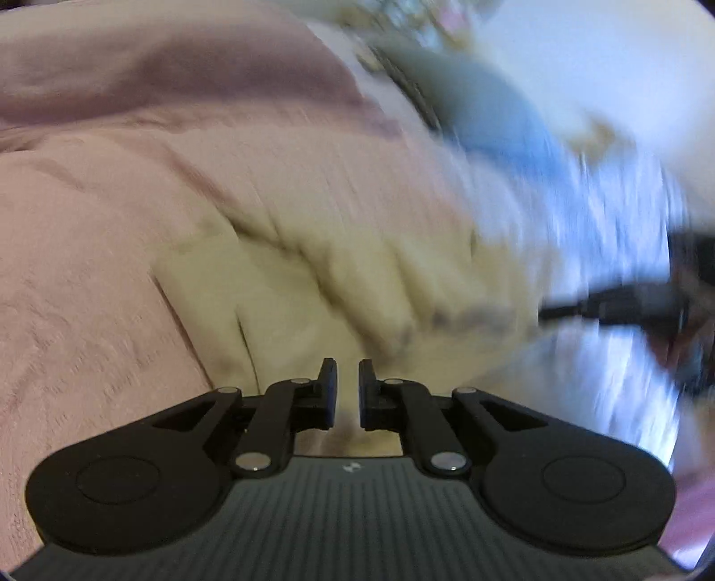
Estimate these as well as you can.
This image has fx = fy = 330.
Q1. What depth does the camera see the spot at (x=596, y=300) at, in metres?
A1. 0.282 metres

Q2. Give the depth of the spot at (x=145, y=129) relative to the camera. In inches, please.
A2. 10.0 inches

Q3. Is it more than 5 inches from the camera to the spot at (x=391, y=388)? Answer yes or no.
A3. No

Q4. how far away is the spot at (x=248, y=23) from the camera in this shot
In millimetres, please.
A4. 318 millimetres

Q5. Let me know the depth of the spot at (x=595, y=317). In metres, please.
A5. 0.271 metres

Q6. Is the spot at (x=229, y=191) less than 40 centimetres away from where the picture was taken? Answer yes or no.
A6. Yes

